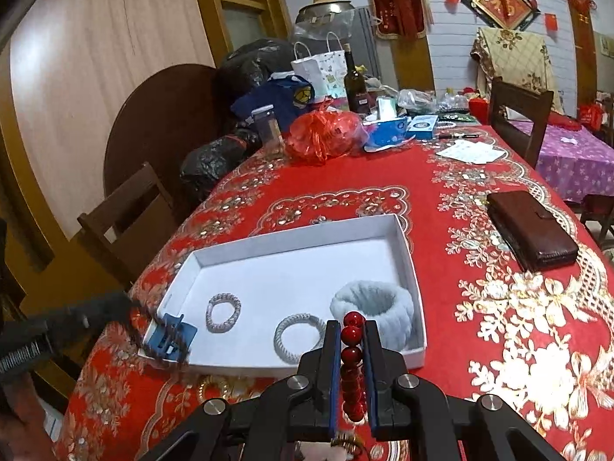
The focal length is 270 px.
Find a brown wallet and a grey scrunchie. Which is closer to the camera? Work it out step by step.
Brown wallet: at (533, 230), depth ≈ 29.5 cm
Grey scrunchie: at (372, 298), depth ≈ 24.8 cm
Depths: 24.8 < 29.5
Closer: grey scrunchie
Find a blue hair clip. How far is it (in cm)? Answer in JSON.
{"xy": [163, 340], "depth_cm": 28.3}
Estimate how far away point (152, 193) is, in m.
0.831
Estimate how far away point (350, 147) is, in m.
0.696
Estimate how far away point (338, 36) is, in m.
1.386
